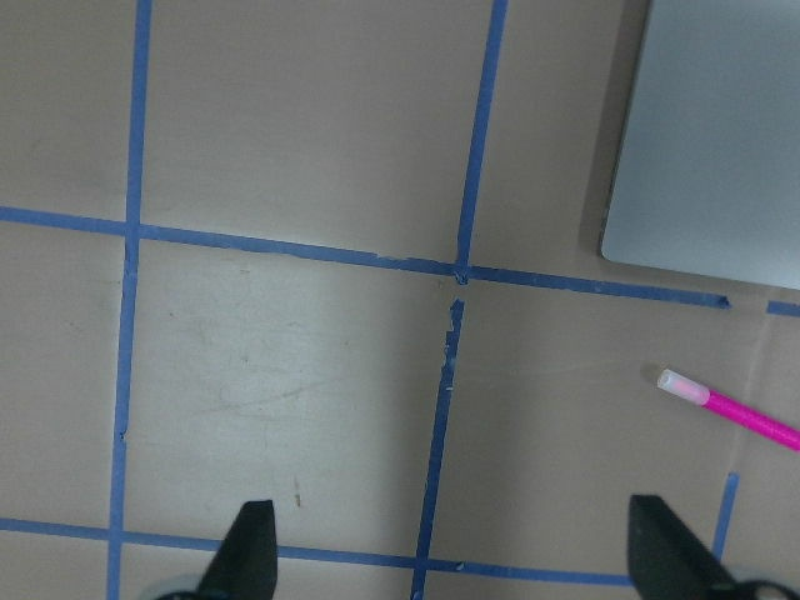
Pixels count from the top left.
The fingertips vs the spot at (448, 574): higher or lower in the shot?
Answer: In the shot, the fingertips appear higher than the spot at (448, 574).
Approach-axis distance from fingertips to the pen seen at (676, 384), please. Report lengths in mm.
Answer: Looks like 281 mm.
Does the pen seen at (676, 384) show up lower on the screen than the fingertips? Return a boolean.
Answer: False.
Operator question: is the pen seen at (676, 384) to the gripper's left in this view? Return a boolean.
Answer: false
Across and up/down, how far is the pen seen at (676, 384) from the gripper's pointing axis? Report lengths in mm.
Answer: Move the gripper 194 mm to the right and 37 mm down.
